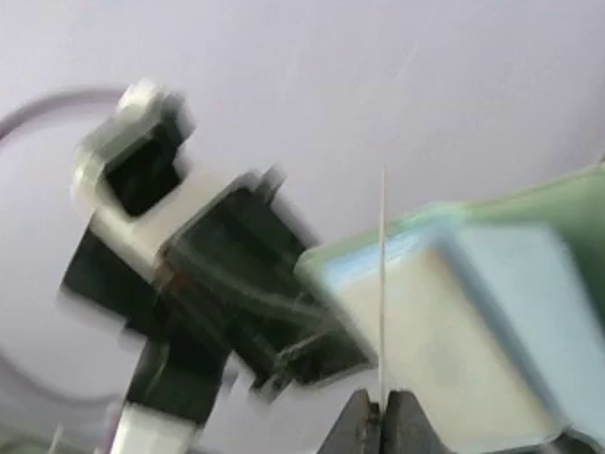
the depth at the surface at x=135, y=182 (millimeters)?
Estimated at 384 millimeters.

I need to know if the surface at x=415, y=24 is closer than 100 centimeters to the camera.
yes

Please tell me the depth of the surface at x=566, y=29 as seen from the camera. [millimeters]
That's 833 millimeters.

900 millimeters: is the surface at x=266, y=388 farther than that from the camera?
no

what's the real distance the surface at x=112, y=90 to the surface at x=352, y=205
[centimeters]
About 26.8 centimeters.

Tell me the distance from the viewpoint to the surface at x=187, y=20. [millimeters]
That's 794 millimeters.

